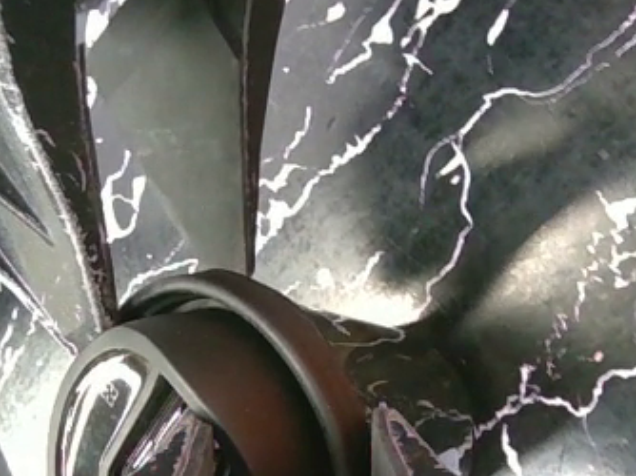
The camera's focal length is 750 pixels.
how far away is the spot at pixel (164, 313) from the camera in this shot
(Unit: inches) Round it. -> 6 inches
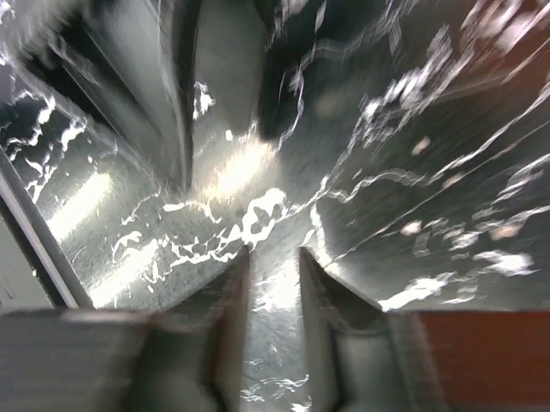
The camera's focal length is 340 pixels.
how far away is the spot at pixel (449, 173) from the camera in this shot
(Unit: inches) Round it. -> 8 inches
